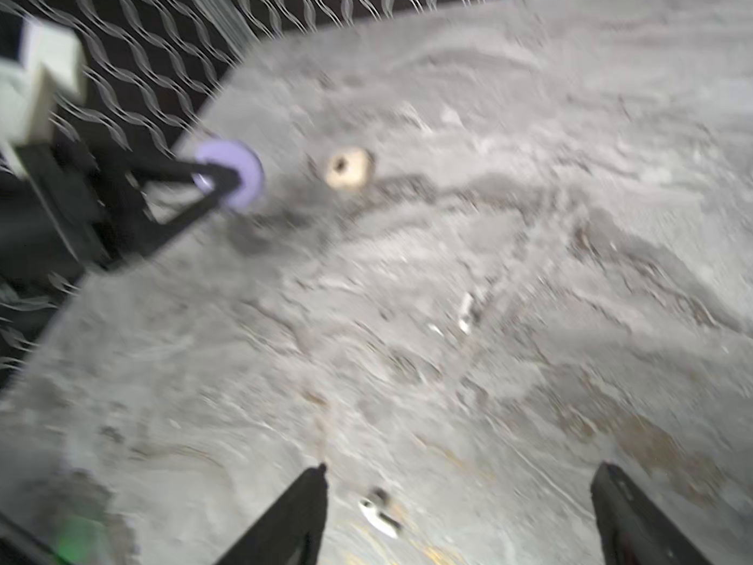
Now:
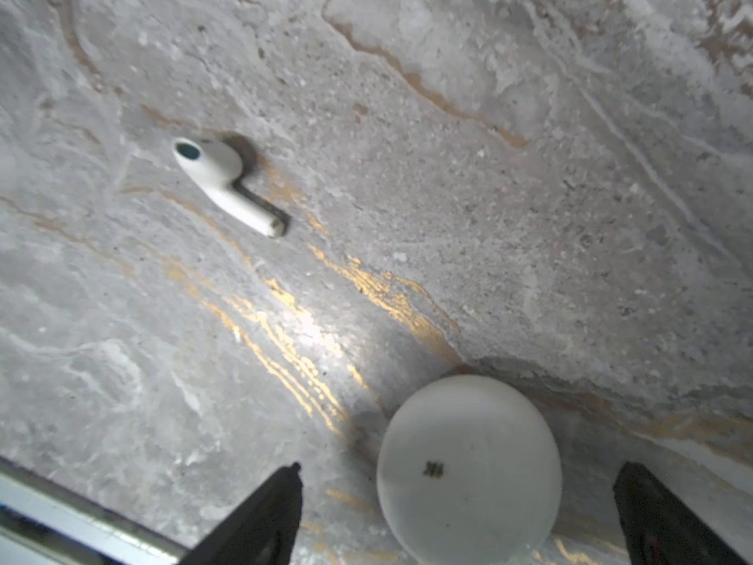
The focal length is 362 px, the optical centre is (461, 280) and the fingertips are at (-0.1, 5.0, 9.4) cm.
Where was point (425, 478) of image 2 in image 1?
out of view
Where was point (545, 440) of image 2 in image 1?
out of view
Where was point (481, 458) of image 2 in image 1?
out of view
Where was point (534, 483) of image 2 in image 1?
out of view
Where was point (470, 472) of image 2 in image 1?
out of view
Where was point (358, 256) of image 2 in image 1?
[431, 541]
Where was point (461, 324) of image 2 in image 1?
out of view
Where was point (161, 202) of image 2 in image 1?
[348, 525]
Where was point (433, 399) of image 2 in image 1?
out of view
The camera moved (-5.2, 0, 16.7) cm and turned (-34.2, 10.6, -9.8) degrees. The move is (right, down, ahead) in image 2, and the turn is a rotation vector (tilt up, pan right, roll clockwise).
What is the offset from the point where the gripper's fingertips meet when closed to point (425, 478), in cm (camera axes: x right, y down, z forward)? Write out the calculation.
Same point in image 1: out of view, so can't triangulate
Estimated depth ≈ 9.1 cm
Right of the camera ≈ -0.9 cm
Down from the camera ≈ 4.7 cm
Offset = (right, down, depth) - fingertips = (-0.9, 4.7, 9.1) - (-0.1, 5.0, 9.4) = (-0.8, -0.3, -0.3) cm
Would the fingertips close on that exact spot? yes
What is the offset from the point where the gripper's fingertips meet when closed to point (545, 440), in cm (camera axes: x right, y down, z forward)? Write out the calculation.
Same point in image 1: out of view, so can't triangulate
Estimated depth ≈ 9.5 cm
Right of the camera ≈ 2.2 cm
Down from the camera ≈ 3.9 cm
Offset = (right, down, depth) - fingertips = (2.2, 3.9, 9.5) - (-0.1, 5.0, 9.4) = (2.3, -1.1, 0.1) cm
Would the fingertips close on that exact spot? maybe
